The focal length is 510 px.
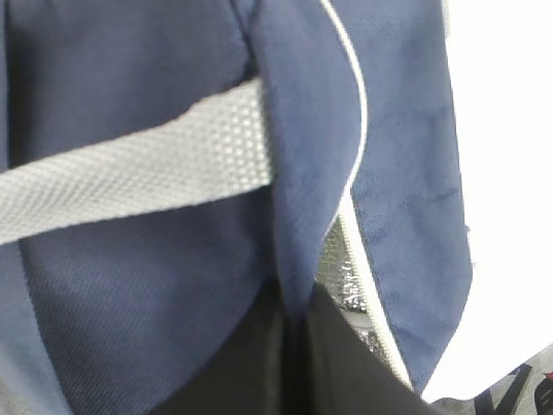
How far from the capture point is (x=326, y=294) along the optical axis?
11.1cm

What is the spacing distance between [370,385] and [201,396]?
0.025m

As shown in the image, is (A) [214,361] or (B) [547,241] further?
(B) [547,241]

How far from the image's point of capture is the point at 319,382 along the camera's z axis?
7.8 cm

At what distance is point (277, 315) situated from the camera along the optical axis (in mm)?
99

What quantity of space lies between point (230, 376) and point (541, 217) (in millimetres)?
523

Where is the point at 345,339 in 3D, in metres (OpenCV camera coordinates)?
(0.012, 0.023, 0.090)

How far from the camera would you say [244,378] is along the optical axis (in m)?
0.076

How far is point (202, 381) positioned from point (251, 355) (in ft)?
0.035

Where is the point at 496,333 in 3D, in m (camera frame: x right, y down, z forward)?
(0.222, 0.126, 0.510)

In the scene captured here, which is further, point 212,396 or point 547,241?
point 547,241

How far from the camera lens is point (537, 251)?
52.7 cm

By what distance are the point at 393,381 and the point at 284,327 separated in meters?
0.027

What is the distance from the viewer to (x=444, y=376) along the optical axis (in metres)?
0.476

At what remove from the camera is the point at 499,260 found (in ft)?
1.620

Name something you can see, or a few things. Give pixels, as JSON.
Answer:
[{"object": "grey strap", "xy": [112, 181]}]

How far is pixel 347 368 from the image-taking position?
8.0cm
